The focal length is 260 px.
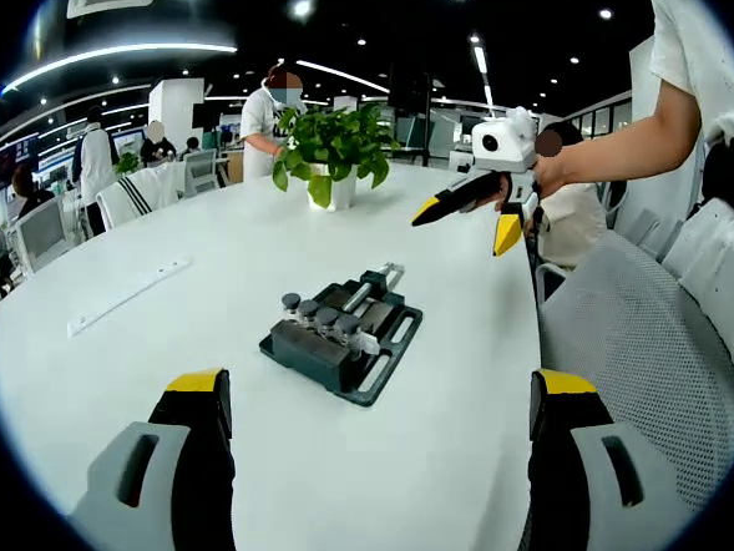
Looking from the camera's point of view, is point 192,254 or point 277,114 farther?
point 277,114

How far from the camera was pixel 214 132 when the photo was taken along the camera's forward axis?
3.097 m

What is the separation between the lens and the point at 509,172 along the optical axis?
0.283 metres

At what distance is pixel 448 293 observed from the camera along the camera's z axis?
14.81 inches

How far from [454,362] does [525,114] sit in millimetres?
310

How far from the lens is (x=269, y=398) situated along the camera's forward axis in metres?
0.215

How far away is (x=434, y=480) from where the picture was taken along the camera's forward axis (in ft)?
0.495

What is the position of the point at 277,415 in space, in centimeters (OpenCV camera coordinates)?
(-7.9, 12.4, 19.9)

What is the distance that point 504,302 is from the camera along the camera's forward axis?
0.355 metres

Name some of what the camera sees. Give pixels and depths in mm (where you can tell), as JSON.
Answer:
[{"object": "small dark vise", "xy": [319, 355], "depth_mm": 212}, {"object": "mesh chair", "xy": [628, 347]}, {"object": "potted green plant", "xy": [333, 146], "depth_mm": 610}, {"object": "white power strip", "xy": [128, 297]}]

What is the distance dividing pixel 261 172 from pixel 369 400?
5.134 ft

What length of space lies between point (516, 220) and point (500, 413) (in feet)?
0.608

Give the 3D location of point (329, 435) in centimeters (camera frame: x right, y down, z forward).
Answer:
(-3.2, 13.2, 18.7)

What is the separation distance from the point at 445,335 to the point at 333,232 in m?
0.359

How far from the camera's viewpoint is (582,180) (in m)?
0.257

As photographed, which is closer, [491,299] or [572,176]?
[572,176]

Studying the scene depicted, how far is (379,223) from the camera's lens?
629 millimetres

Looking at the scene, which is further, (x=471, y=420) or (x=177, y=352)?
(x=177, y=352)
